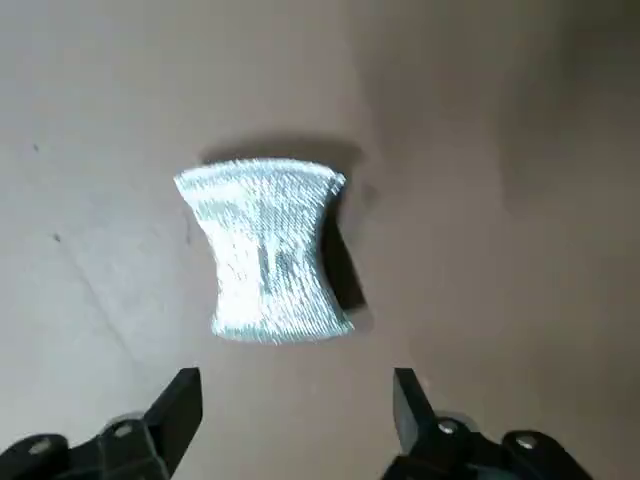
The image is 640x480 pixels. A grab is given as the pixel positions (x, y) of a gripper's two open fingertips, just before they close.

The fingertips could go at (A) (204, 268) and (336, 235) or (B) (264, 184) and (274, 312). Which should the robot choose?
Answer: A

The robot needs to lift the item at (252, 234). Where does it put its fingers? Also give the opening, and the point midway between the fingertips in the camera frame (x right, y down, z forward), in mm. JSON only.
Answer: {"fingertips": [[201, 261], [340, 246]], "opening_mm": 90, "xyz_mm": [-33, 8, 247]}

